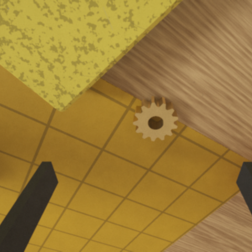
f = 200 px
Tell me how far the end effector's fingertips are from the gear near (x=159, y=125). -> 4.9 cm
